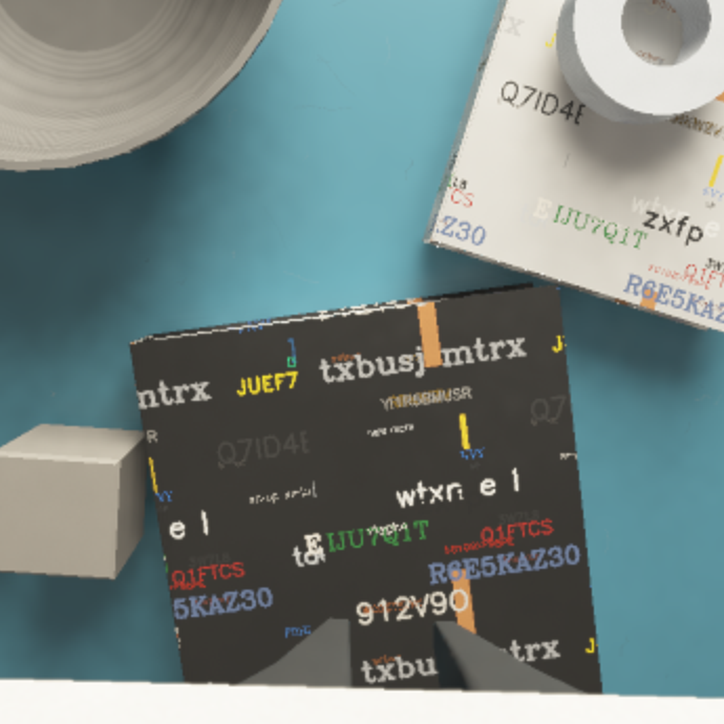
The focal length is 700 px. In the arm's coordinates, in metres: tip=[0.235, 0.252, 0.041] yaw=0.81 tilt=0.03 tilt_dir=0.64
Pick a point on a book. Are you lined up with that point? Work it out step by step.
Book: at (372, 485)
Spot straight below the gripper: (354, 441)
Offset right in the image ≈ 0.007 m
Offset up in the image ≈ -0.017 m
Image right, in the arm's axes = (cos(yaw), sin(yaw)) = (cos(0.81), sin(0.81)) = (0.689, 0.724)
Image up, in the arm's axes = (-sin(yaw), cos(yaw)) = (-0.724, 0.689)
Move = offset right × image right + offset up × image up = 0.007 × (0.689, 0.724) + (-0.017) × (-0.724, 0.689) = (0.017, -0.007) m
Target = tip + move = (0.235, 0.252) + (0.017, -0.007) = (0.252, 0.245) m
Length of the move = √(0.017² + (-0.007)²) = 0.018 m
Lined up (within 0.02 m)? 0.018 < 0.02, so yes
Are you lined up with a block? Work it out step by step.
Block: at (68, 502)
Spot straight below the gripper: (354, 441)
Offset right in the image ≈ -0.106 m
Offset up in the image ≈ -0.021 m
Image right, in the arm's axes = (cos(yaw), sin(yaw)) = (cos(0.81), sin(0.81)) = (0.689, 0.724)
Image up, in the arm's axes = (-sin(yaw), cos(yaw)) = (-0.724, 0.689)
Move = offset right × image right + offset up × image up = -0.106 × (0.689, 0.724) + (-0.021) × (-0.724, 0.689) = (-0.058, -0.091) m
Target = tip + move = (0.235, 0.252) + (-0.058, -0.091) = (0.177, 0.161) m
Length of the move = √((-0.058)² + (-0.091)²) = 0.108 m
Lined up (within 0.02 m)? 0.108 ≥ 0.02, so no
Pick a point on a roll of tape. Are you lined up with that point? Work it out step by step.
Roll of tape: at (699, 5)
Spot straight below the gripper: (354, 441)
Offset right in the image ≈ 0.121 m
Offset up in the image ≈ 0.163 m
Image right, in the arm's axes = (cos(yaw), sin(yaw)) = (cos(0.81), sin(0.81)) = (0.689, 0.724)
Image up, in the arm's axes = (-sin(yaw), cos(yaw)) = (-0.724, 0.689)
Move = offset right × image right + offset up × image up = 0.121 × (0.689, 0.724) + 0.163 × (-0.724, 0.689) = (-0.035, 0.200) m
Target = tip + move = (0.235, 0.252) + (-0.035, 0.200) = (0.200, 0.452) m
Length of the move = √((-0.035)² + 0.200²) = 0.203 m
Lined up (within 0.02 m)? 0.203 ≥ 0.02, so no
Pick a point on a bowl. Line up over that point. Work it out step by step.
Bowl: at (32, 26)
Spot straight below the gripper: (354, 441)
Offset right in the image ≈ -0.131 m
Offset up in the image ≈ 0.162 m
Image right, in the arm's axes = (cos(yaw), sin(yaw)) = (cos(0.81), sin(0.81)) = (0.689, 0.724)
Image up, in the arm's axes = (-sin(yaw), cos(yaw)) = (-0.724, 0.689)
Move = offset right × image right + offset up × image up = -0.131 × (0.689, 0.724) + 0.162 × (-0.724, 0.689) = (-0.208, 0.017) m
Target = tip + move = (0.235, 0.252) + (-0.208, 0.017) = (0.027, 0.269) m
Length of the move = √((-0.208)² + 0.017²) = 0.209 m
Lined up before the move (within 0.02 m)? 0.209 ≥ 0.02, so no
